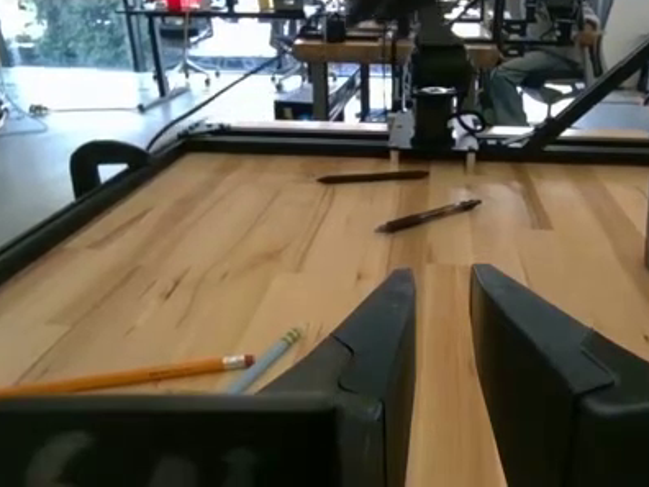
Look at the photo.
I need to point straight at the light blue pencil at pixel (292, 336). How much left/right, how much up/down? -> left by 8 cm / down by 17 cm
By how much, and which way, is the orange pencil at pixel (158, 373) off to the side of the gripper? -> left by 16 cm
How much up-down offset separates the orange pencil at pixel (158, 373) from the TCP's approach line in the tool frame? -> down by 17 cm
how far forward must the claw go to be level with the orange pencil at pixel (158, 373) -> 19 cm
